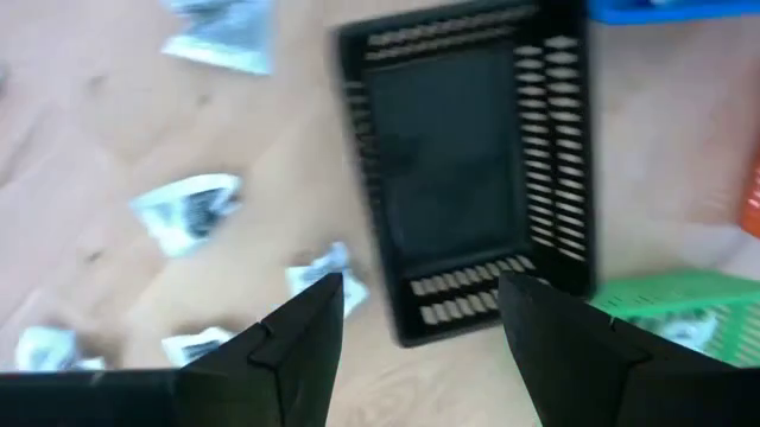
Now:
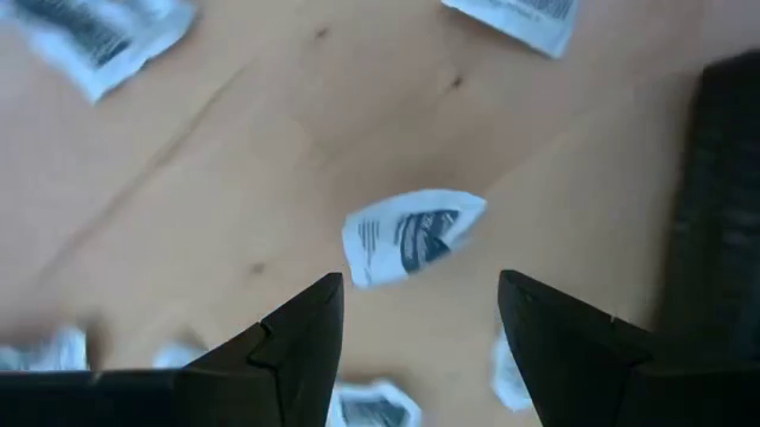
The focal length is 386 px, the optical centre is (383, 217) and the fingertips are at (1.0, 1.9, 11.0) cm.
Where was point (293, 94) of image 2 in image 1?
[88, 125]
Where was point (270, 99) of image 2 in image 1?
[71, 131]
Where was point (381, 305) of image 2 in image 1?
[194, 266]
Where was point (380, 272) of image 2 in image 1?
[183, 241]
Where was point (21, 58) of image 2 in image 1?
out of view
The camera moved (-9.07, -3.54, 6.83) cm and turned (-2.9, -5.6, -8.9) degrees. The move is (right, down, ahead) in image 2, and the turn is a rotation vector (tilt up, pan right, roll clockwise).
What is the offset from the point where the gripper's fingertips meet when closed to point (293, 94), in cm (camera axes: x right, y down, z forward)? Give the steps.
Match in image 1: (88, 125)
Lens distortion: small
Corrected for the turn = (88, 125) rotated by (2.9, 5.6, 8.9) degrees = (158, 71)
Disparity in x = 158 − 293 = -135 px
Pixels from centre = 158 − 383 = -225 px
Depth = (focal length × move right − pixels from centre × move ahead) ÷ disparity = (386 × (-9.07) − (-225) × 6.83) ÷ (-135) = (-3501.02 − (-1536.75)) ÷ (-135) = -1964.27 ÷ (-135) = 14.6 cm
Right of the camera = (x − centre x) × depth ÷ focal length = (293 − 383) × 14.6 ÷ 386 = -3.4 cm
Down from the camera = (y − centre y) × depth ÷ focal length = (94 − 217) × 14.6 ÷ 386 = -4.7 cm
Offset = (right, down, depth) − fingertips = (-3.4, -4.7, 14.6) − (1.0, 1.9, 11.0) = (-4.4, -6.6, 3.6) cm
Between the fingers? no
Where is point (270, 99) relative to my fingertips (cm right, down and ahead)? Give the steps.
Match in image 1: (71, 131)
Lens distortion: small
Corrected for the turn = (71, 131) rotated by (2.9, 5.6, 8.9) degrees = (142, 75)
Disparity in x = 142 − 270 = -128 px
Pixels from centre = 142 − 383 = -241 px
Depth = (focal length × move right − pixels from centre × move ahead) ÷ disparity = (386 × (-9.07) − (-241) × 6.83) ÷ (-128) = (-3501.02 − (-1646.03)) ÷ (-128) = -1854.99 ÷ (-128) = 14.5 cm
Right of the camera = (x − centre x) × depth ÷ focal length = (270 − 383) × 14.5 ÷ 386 = -4.2 cm
Down from the camera = (y − centre y) × depth ÷ focal length = (99 − 217) × 14.5 ÷ 386 = -4.4 cm
Offset = (right, down, depth) − fingertips = (-4.2, -4.4, 14.5) − (1.0, 1.9, 11.0) = (-5.2, -6.3, 3.5) cm
Between the fingers? no
